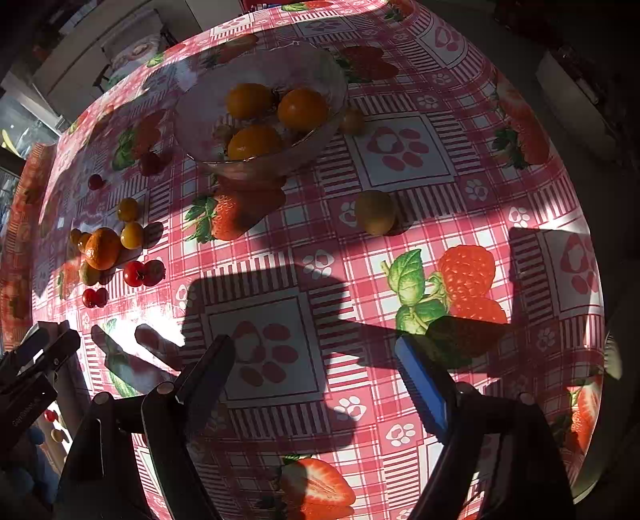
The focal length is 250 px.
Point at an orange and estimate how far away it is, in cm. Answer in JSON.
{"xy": [303, 109], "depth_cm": 14.0}
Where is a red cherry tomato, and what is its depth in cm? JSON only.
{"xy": [134, 269], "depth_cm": 15.4}
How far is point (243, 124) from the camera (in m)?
0.175
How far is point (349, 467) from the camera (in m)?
0.130
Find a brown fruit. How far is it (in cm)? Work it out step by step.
Position in the image: (374, 206)
Endpoints: (355, 213), (395, 213)
Size in pixels = 395 - 355 = 40 px
Real size ~ 2.3 cm
Distance from the camera = focal length * real size / size in pixels = 250 * 2.3 / 40 = 14.4 cm
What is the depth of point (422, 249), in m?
0.147
